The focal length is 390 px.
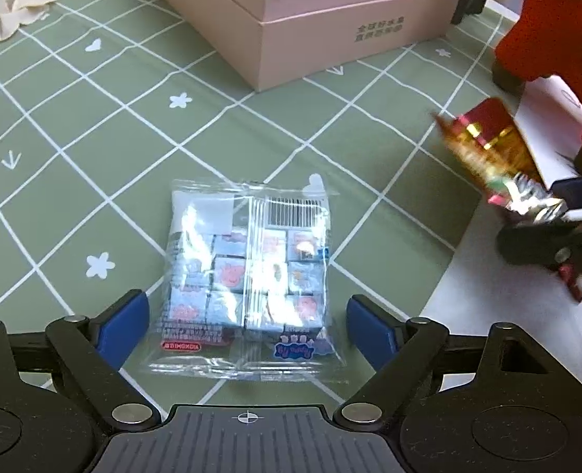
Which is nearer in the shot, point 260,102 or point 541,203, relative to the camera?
point 541,203

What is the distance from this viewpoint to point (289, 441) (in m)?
0.06

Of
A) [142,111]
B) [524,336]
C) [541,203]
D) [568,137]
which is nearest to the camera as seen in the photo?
[524,336]

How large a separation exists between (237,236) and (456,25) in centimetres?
31.0

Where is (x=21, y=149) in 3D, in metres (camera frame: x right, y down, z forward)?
(-0.157, -0.049, 0.184)

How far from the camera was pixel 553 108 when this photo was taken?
0.27 metres

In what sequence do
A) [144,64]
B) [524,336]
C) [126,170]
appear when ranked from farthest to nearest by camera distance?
[144,64]
[126,170]
[524,336]

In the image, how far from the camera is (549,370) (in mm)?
70

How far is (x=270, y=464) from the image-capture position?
2.03 inches

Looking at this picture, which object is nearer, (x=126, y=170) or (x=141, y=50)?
(x=126, y=170)

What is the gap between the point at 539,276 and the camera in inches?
7.27

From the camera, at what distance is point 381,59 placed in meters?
0.26

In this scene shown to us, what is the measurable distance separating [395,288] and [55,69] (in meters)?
0.26

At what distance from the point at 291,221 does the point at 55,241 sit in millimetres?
112

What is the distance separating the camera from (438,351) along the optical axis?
8.7 centimetres

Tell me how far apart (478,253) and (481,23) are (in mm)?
279

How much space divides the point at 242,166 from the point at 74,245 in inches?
3.62

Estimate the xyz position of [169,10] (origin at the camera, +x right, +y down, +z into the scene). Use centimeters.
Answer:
(-9.5, -18.2, 26.5)

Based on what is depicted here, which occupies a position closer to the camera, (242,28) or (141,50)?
(242,28)

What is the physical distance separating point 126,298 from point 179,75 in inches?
6.40

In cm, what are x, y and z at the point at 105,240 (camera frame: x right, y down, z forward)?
(-8.5, 0.3, 16.5)

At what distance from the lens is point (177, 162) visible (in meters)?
0.19

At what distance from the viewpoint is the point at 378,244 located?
0.600 ft
